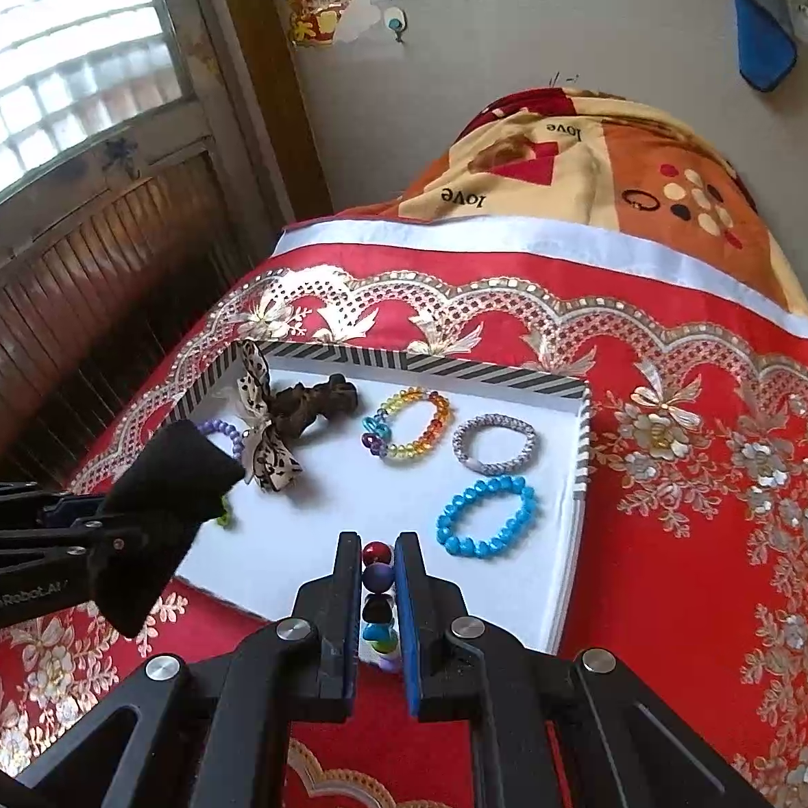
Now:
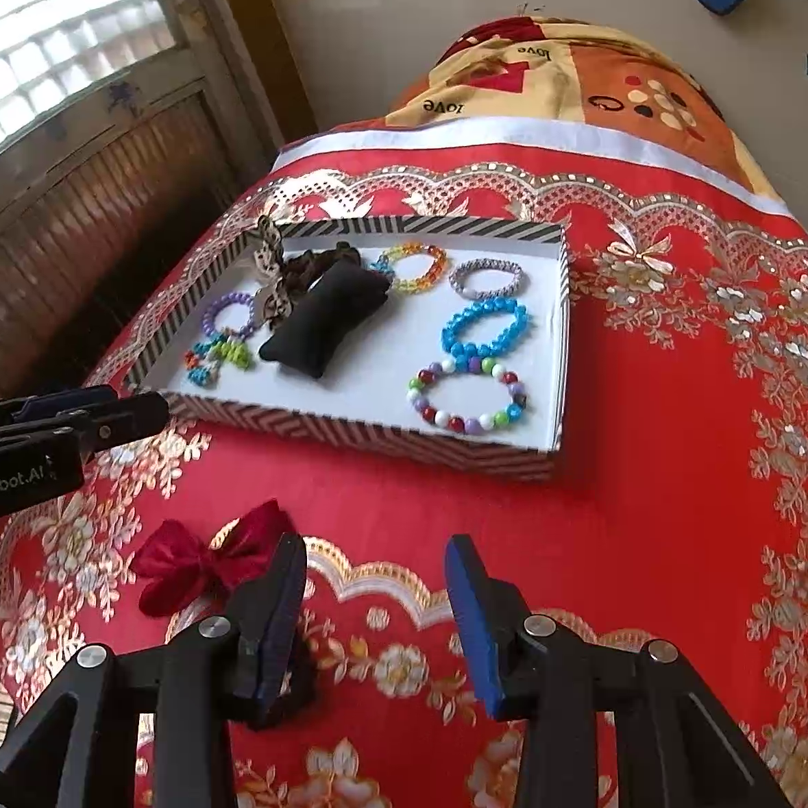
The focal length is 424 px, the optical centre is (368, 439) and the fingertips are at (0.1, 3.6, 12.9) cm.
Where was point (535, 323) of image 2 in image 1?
[542, 509]
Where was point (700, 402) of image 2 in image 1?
[706, 602]
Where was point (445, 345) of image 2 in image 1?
[440, 538]
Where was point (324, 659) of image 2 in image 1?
out of view
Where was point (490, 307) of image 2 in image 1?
[495, 487]
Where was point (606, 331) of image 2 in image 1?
[619, 517]
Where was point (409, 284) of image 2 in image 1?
[406, 448]
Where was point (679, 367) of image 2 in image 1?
[691, 558]
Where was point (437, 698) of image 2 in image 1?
out of view
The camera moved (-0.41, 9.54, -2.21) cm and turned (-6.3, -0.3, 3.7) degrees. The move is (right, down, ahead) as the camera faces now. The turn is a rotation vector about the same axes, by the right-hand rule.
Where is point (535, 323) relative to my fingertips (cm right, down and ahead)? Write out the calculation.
Same point in image 1: (542, 509)
Lens distortion: too large to triangulate
Estimated depth ≈ 28.8 cm
Right of the camera ≈ 12.4 cm
Down from the camera ≈ -8.6 cm
From the fingertips = (right, down, depth) − fingertips = (12.4, -8.6, 28.8) − (0.1, 3.6, 12.9) = (12.3, -12.2, 15.9) cm
Would the fingertips close on that exact spot? no
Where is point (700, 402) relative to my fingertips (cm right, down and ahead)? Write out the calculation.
Same point in image 1: (706, 602)
Lens distortion: too large to triangulate
Estimated depth ≈ 22.3 cm
Right of the camera ≈ 22.7 cm
Down from the camera ≈ -2.5 cm
From the fingertips = (right, down, depth) − fingertips = (22.7, -2.5, 22.3) − (0.1, 3.6, 12.9) = (22.6, -6.1, 9.4) cm
Would the fingertips close on that exact spot? no
